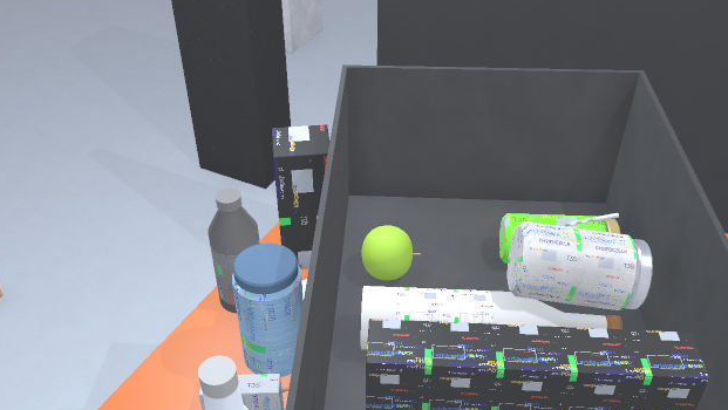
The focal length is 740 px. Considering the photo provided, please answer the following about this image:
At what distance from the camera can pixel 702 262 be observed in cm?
76.2

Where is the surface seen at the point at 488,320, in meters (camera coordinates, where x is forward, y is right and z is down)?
(0.840, 0.141, 0.131)

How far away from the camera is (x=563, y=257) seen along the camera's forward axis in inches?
31.88

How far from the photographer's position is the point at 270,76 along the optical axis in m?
2.220

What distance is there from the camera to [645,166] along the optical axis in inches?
37.48

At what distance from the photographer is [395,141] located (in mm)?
1076

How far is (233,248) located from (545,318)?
37.3cm

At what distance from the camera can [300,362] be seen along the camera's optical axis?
59.9 centimetres

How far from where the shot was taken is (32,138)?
2636 millimetres

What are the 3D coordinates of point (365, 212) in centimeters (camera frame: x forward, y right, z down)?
(110.7, 0.2, 1.2)

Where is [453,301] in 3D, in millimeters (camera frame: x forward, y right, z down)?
(852, 103, 112)

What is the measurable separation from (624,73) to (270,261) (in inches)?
21.29

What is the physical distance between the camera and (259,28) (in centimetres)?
209.8

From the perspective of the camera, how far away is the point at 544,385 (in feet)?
2.037
